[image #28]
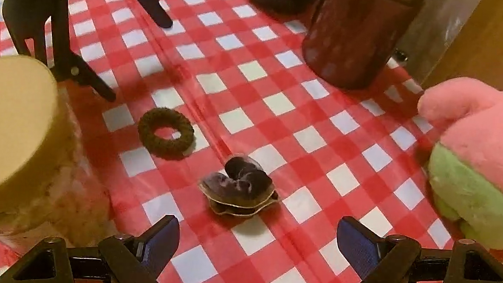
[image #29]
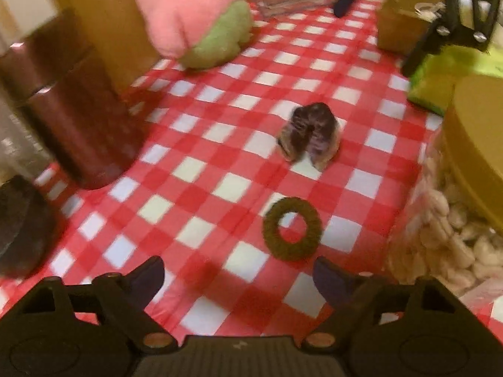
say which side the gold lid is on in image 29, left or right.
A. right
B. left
A

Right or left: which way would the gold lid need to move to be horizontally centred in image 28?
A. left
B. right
B

